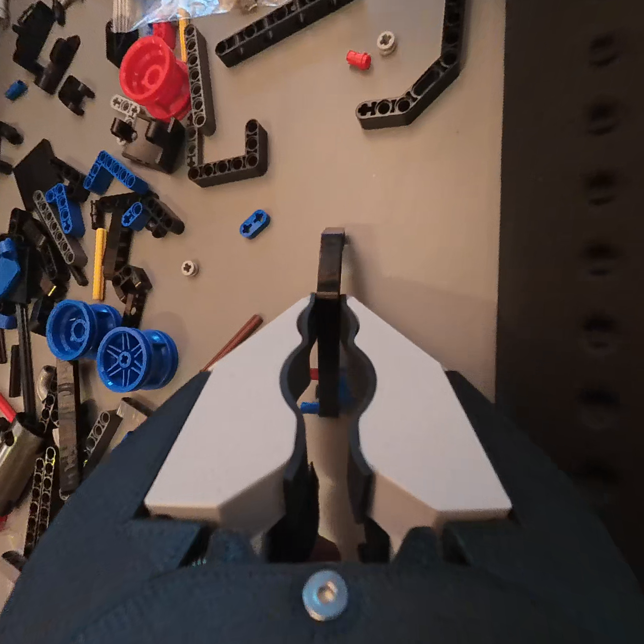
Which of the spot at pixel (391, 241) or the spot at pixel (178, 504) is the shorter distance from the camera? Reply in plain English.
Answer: The nearer one is the spot at pixel (178, 504).
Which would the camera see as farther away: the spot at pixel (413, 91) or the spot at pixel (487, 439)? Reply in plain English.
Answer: Looks like the spot at pixel (413, 91).
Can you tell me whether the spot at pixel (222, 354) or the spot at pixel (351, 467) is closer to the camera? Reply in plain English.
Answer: The spot at pixel (351, 467), it seems.
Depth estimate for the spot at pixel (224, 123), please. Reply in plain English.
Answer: About 0.189 metres.
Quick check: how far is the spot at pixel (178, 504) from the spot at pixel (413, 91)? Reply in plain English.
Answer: Close to 0.159 metres.
